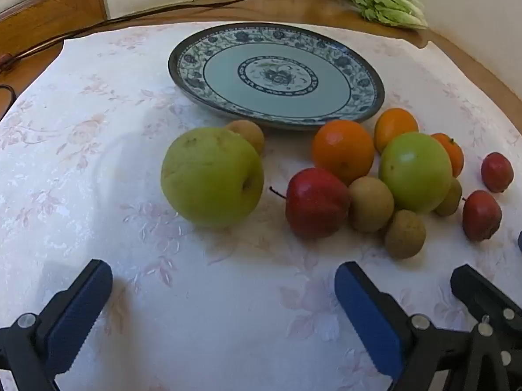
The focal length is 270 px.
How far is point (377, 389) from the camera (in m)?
0.076
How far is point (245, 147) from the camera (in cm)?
10.9
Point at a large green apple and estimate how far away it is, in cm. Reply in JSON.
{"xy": [212, 177], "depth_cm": 10.0}
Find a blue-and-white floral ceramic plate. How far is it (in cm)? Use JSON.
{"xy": [280, 76], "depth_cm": 20.4}
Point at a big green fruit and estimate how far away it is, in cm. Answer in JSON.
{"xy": [415, 165], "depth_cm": 10.5}
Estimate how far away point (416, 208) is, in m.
0.110
